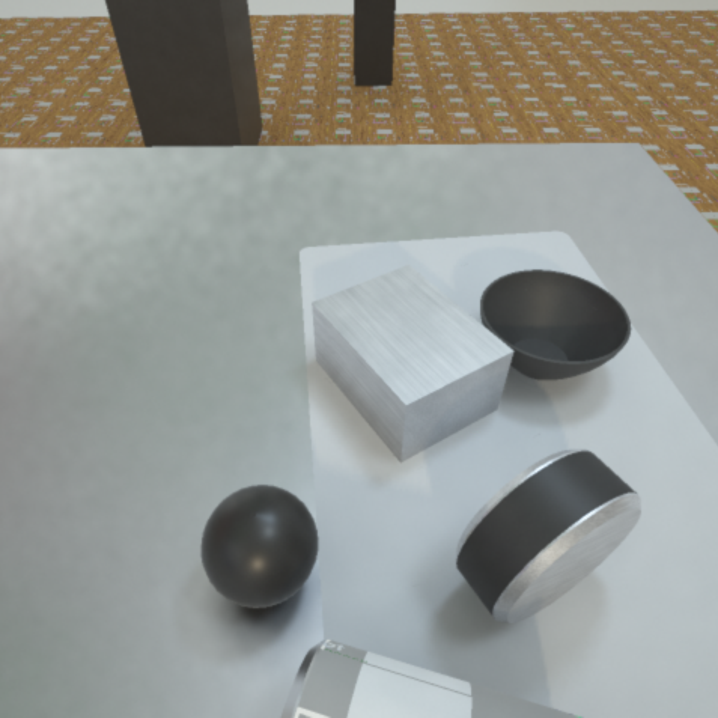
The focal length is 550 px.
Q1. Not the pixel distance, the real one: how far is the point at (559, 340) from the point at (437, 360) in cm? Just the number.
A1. 13

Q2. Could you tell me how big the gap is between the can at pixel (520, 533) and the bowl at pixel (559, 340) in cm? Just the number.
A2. 8

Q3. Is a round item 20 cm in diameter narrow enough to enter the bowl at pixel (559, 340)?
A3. no

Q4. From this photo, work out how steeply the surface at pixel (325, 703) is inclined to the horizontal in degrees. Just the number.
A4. 12

